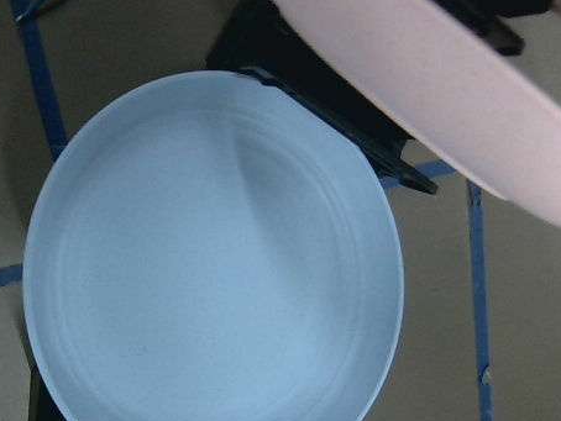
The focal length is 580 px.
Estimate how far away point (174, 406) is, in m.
0.313
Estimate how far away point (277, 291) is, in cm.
32.8
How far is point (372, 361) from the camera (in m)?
0.316
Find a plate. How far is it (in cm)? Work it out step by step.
Location: (213, 284)
Opposite edges: (51, 171), (370, 404)
Size in pixels = √((370 − 51)² + (404 − 171)²) = 395 px
Physical size ≈ 20.0 cm
Distance from the camera = focal length × physical size ÷ size in pixels = 580 × 20.0 ÷ 395 = 29.4 cm
